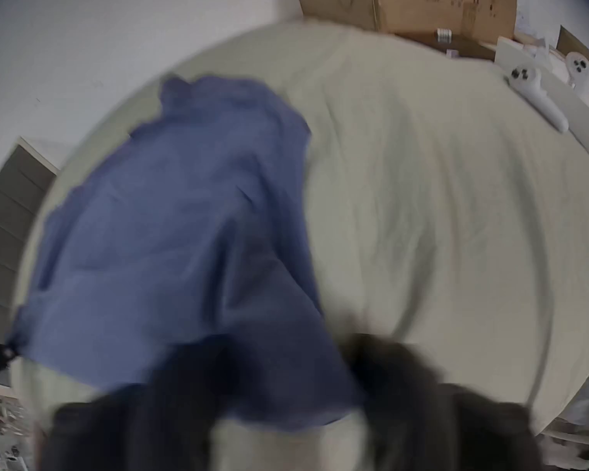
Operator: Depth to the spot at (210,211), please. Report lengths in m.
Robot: 0.171 m
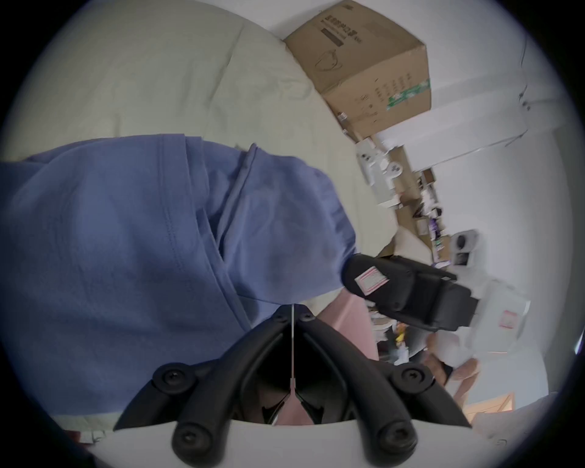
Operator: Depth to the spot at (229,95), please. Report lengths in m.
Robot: 0.161 m
